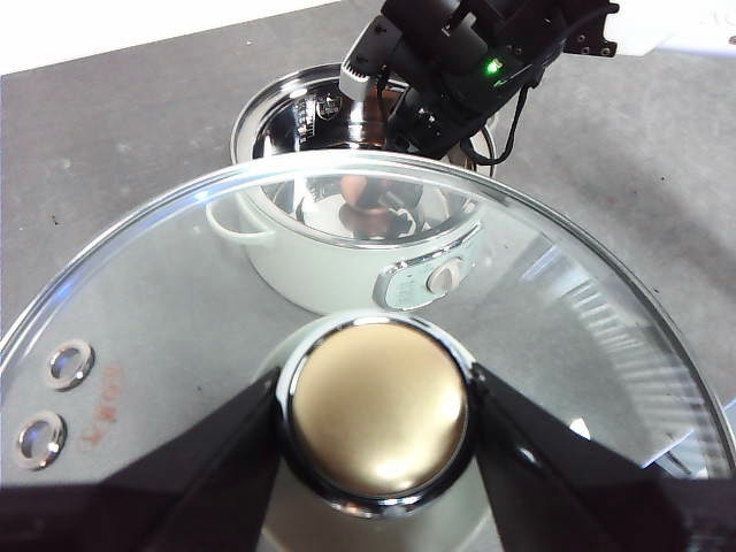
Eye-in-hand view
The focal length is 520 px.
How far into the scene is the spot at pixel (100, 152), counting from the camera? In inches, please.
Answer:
24.5 in.
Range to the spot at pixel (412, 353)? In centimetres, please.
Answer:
The spot at pixel (412, 353) sits about 11.2 cm away.
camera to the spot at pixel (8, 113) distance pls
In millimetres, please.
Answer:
646 mm.
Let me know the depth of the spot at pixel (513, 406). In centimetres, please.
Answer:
It's 10.4 cm away.
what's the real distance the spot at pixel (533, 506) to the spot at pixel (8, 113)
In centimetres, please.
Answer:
77.6 cm or so.
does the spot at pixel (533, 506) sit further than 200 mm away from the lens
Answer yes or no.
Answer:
no
